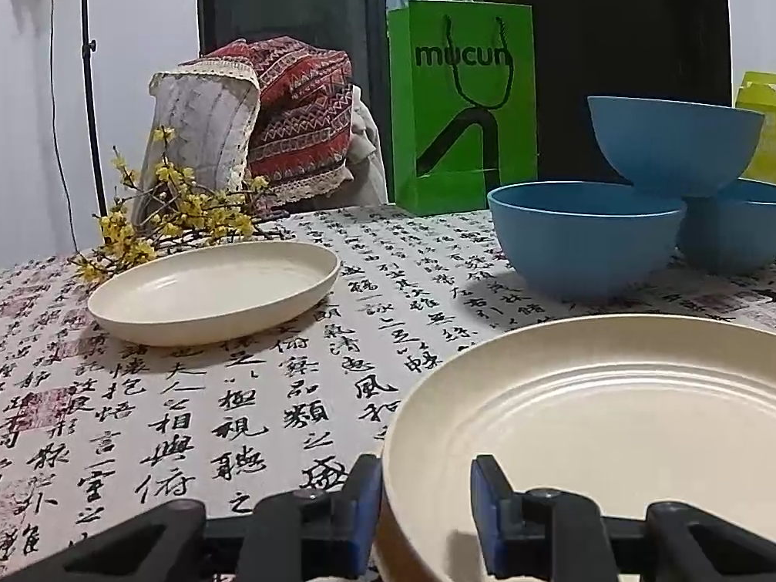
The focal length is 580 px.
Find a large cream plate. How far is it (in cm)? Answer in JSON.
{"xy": [628, 412], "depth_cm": 23.4}
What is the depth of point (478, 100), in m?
0.677
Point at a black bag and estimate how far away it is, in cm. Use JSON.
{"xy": [616, 32], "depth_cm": 63.8}
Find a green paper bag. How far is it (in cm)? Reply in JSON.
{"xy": [461, 60], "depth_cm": 65.1}
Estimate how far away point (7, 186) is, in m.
1.305
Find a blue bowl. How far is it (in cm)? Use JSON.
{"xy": [589, 241], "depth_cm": 35.4}
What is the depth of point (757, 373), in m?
0.233
